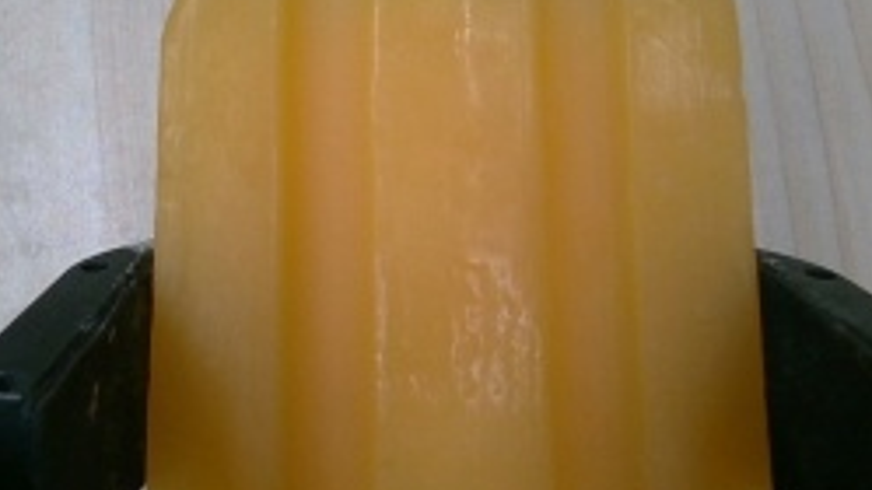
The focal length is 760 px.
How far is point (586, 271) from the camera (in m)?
0.079
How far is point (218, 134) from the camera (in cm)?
8.1
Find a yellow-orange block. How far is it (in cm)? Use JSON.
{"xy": [457, 470], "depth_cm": 7.4}
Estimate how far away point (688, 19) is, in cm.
8.2
